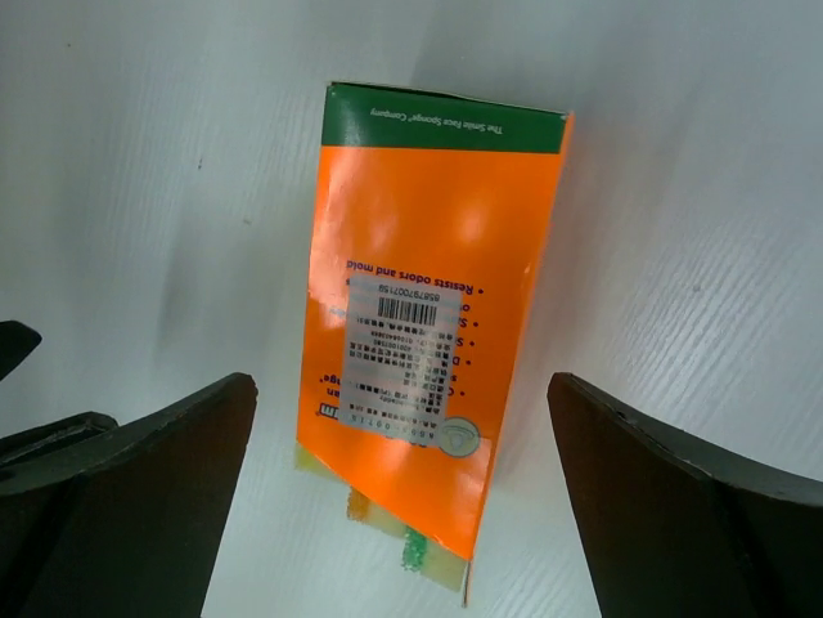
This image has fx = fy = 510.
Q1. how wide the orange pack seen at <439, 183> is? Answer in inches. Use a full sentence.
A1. The true width of the orange pack seen at <439, 183> is 2.6 inches.

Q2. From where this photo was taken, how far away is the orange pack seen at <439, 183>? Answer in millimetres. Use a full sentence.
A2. The range from the camera to the orange pack seen at <439, 183> is 136 millimetres.

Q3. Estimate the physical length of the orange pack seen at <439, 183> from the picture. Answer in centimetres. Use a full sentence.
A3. Based on the photo, the length of the orange pack seen at <439, 183> is estimated at 12.7 centimetres.

